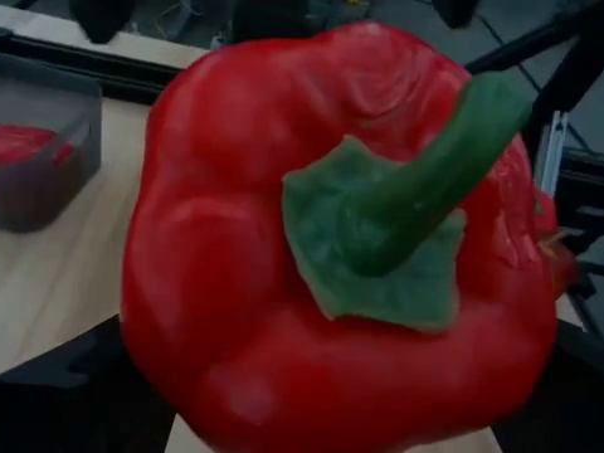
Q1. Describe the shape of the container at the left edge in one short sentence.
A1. It is an open box with straight sides and a rounded corner.

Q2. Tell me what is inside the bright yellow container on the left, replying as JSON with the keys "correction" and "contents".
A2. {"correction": "The container on the left is grey and see-through, not bright yellow.", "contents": "something red"}

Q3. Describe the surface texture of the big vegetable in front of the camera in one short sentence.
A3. Its skin is smooth and slightly shiny, with rounded lobes and creases.

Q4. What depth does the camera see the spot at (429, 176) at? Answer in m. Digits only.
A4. 0.057

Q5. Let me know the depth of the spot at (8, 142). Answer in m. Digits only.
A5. 0.313

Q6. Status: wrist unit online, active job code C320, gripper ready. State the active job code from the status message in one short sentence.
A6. The active job code is C320.

